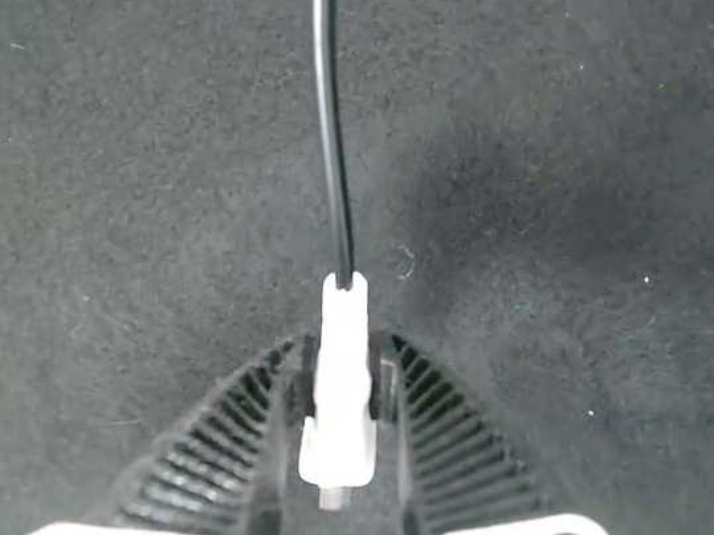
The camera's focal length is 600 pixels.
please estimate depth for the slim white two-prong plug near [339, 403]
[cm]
~12.1 cm.

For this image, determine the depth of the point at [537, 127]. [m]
~0.152 m.

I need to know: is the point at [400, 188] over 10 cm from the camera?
Yes.

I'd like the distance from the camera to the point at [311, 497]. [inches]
~6.9 in.

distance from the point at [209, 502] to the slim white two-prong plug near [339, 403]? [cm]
~3.9 cm.

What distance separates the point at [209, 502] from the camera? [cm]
~8.6 cm.

